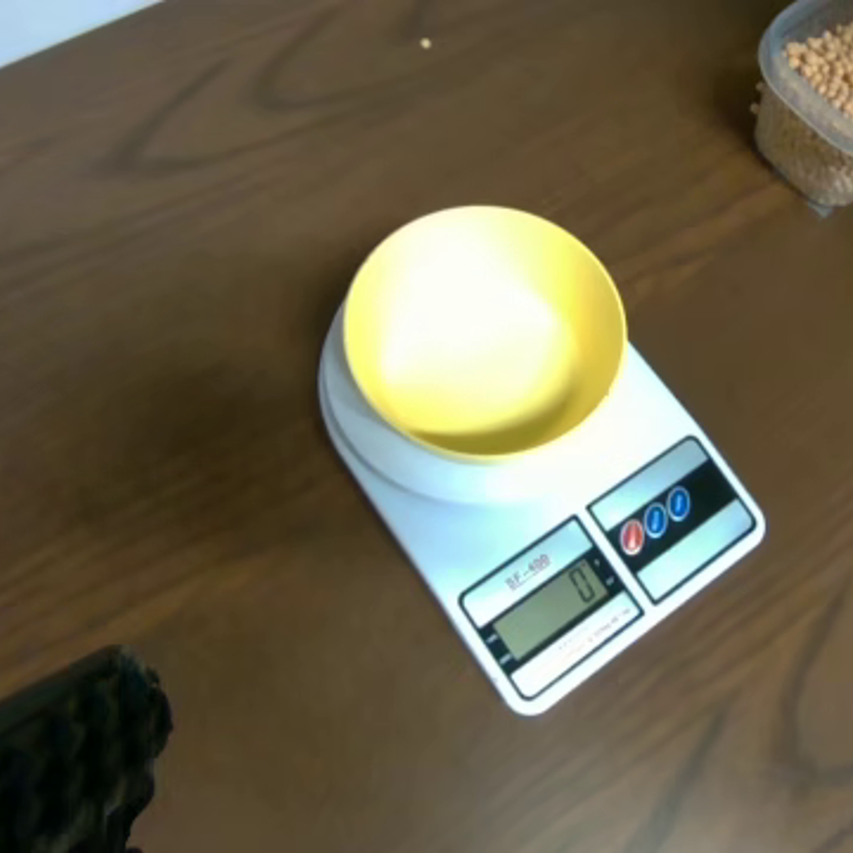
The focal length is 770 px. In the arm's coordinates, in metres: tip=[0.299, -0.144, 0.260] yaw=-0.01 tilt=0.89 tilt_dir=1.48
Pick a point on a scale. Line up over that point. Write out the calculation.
Scale: at (567, 541)
Going straight down, the gripper lands at: (470, 755)
Offset right in the image ≈ 0.041 m
Offset up in the image ≈ 0.091 m
Image right, in the arm's axes = (cos(yaw), sin(yaw)) = (cos(-0.01), sin(-0.01)) = (1.000, -0.010)
Image up, in the arm's axes = (-sin(yaw), cos(yaw)) = (0.010, 1.000)
Move = offset right * image right + offset up * image up = 0.041 * (1.000, -0.010) + 0.091 * (0.010, 1.000) = (0.042, 0.091) m
New position = tip + move = (0.299, -0.144) + (0.042, 0.091) = (0.341, -0.053) m
Length of the move = sqrt(0.042^2 + 0.091^2) = 0.100 m
Lined up before moving (within 0.02 m)? 0.100 >= 0.02, so no
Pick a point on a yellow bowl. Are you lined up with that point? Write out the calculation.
Yellow bowl: at (484, 309)
Going straight down, the gripper lands at: (470, 755)
Offset right in the image ≈ -0.002 m
Offset up in the image ≈ 0.198 m
Image right, in the arm's axes = (cos(yaw), sin(yaw)) = (cos(-0.01), sin(-0.01)) = (1.000, -0.010)
Image up, in the arm's axes = (-sin(yaw), cos(yaw)) = (0.010, 1.000)
Move = offset right * image right + offset up * image up = -0.002 * (1.000, -0.010) + 0.198 * (0.010, 1.000) = (0.000, 0.198) m
New position = tip + move = (0.299, -0.144) + (0.000, 0.198) = (0.299, 0.054) m
Length of the move = sqrt(0.000^2 + 0.198^2) = 0.198 m
Lined up (within 0.02 m)? 0.198 >= 0.02, so no
